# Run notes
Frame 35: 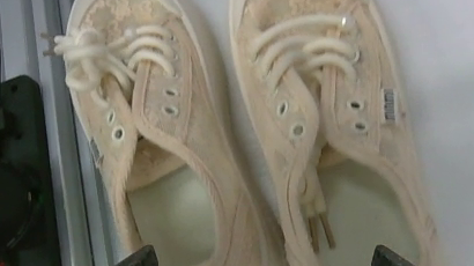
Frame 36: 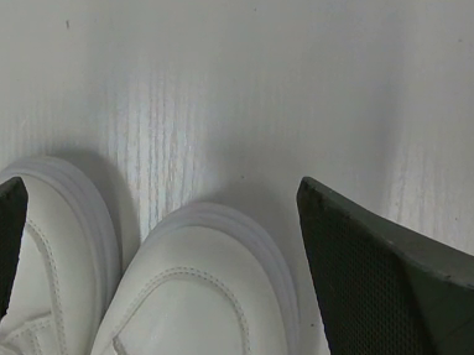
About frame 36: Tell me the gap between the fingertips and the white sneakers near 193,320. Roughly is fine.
7 cm.

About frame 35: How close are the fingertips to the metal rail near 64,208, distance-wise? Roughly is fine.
21 cm.

